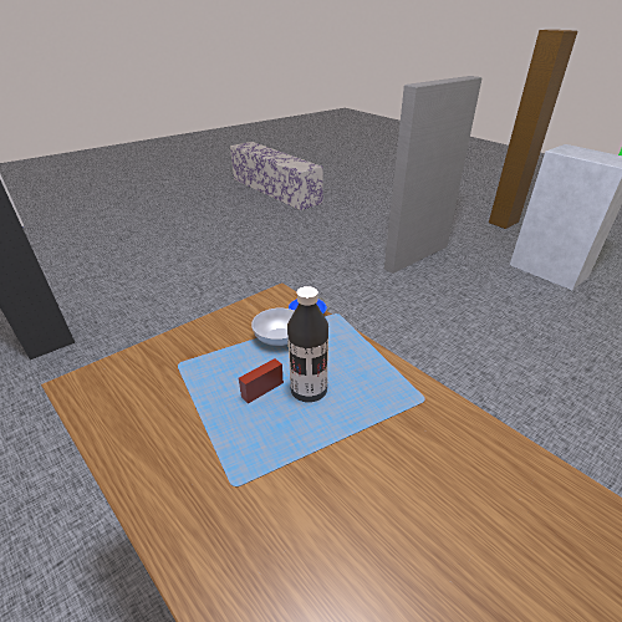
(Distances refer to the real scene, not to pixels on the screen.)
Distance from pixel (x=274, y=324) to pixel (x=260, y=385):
19.6 centimetres
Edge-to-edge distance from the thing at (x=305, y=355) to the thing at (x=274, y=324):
7.5 centimetres
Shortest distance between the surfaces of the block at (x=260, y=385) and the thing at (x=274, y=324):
6.5 centimetres
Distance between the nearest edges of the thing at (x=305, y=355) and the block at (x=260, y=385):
1.6 centimetres
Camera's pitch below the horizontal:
34 degrees
